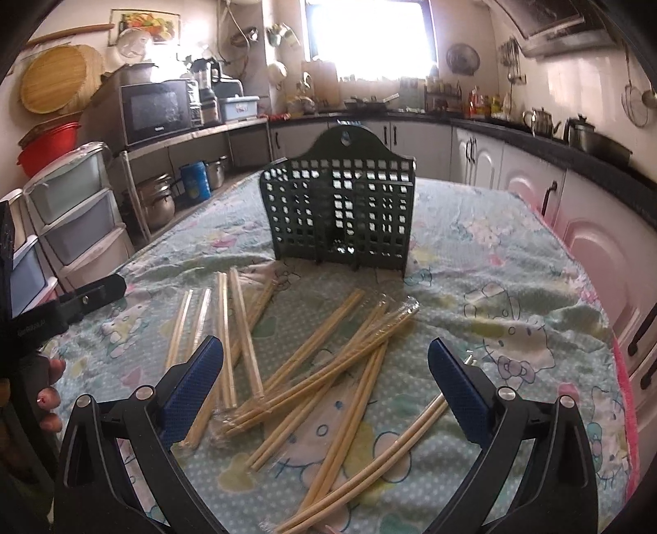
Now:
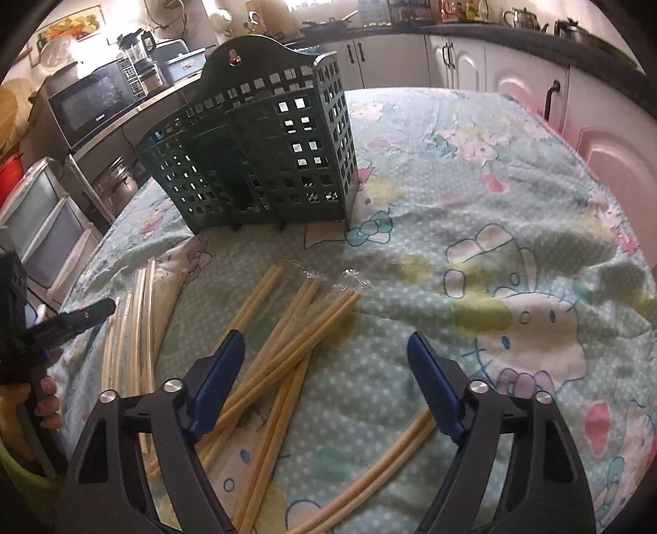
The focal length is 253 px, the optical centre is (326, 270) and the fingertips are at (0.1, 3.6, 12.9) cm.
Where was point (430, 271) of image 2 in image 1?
[456, 303]
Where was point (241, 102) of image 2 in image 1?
[340, 171]
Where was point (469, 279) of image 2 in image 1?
[478, 310]
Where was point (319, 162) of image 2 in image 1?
[402, 230]
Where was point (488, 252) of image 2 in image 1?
[489, 297]
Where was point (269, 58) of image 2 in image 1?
[370, 148]
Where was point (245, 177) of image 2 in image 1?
[344, 227]
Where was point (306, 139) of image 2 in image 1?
[397, 213]
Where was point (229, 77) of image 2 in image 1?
[337, 150]
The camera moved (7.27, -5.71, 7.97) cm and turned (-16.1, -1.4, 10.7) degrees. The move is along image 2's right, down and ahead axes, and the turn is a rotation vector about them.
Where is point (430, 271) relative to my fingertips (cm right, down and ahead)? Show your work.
Same point in image 1: (456, 303)
Lens distortion: large, but it mostly cancels out here
With the camera's turn undone = (456, 303) rotated by (16.1, 1.4, -10.7) degrees = (463, 206)
Parallax in y = 206 - 271 = -65 px
Pixels from centre = 206 - 270 = -64 px
Depth = (focal length × move down - pixels from centre × move ahead) / parallax = (253 × (-5.71) - (-64) × 7.97) / (-65) = (-1444.63 - (-510.08)) / (-65) = -934.55 / (-65) = 14.4 cm
Right of the camera ≈ 6.2 cm
Down from the camera ≈ 0.1 cm
Offset = (right, down, depth) - fingertips = (6.2, 0.1, 14.4) - (0.1, 3.6, 12.9) = (6.1, -3.5, 1.5) cm
Would the fingertips close on that exact spot? no
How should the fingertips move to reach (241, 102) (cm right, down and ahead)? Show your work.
Same point in image 1: (340, 171)
Lens distortion: too large to triangulate
Estimated depth ≈ 18.6 cm
Right of the camera ≈ -7.9 cm
Down from the camera ≈ -15.6 cm
Offset = (right, down, depth) - fingertips = (-7.9, -15.6, 18.6) - (0.1, 3.6, 12.9) = (-8.0, -19.2, 5.7) cm
Would the fingertips close on that exact spot? no
